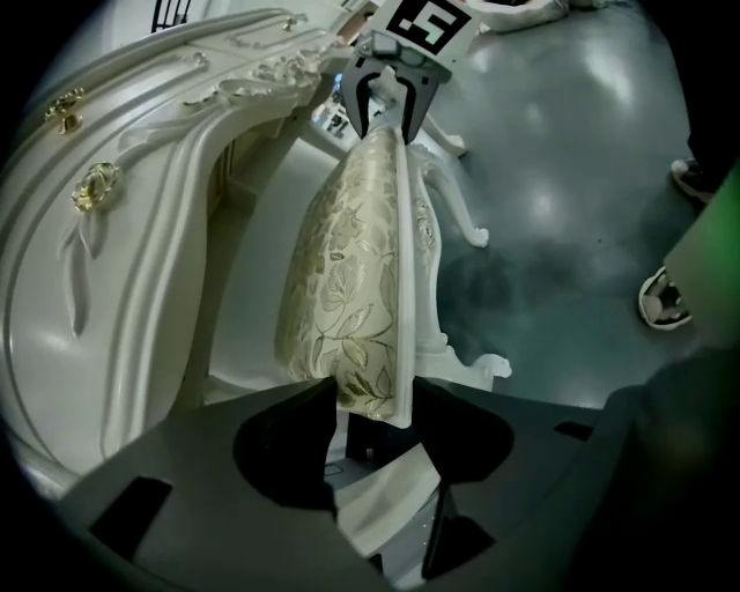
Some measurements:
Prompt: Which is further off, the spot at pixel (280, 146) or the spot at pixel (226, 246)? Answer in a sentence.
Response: From the camera's viewpoint, the farther of the spot at pixel (280, 146) and the spot at pixel (226, 246) is the spot at pixel (280, 146).

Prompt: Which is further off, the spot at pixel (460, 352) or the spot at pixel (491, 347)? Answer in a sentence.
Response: From the camera's viewpoint, the farther of the spot at pixel (460, 352) and the spot at pixel (491, 347) is the spot at pixel (460, 352).

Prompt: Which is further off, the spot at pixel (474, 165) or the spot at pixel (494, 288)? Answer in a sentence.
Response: From the camera's viewpoint, the farther of the spot at pixel (474, 165) and the spot at pixel (494, 288) is the spot at pixel (474, 165).

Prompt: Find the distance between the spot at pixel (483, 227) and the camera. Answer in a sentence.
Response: The camera is separated from the spot at pixel (483, 227) by 18 inches.

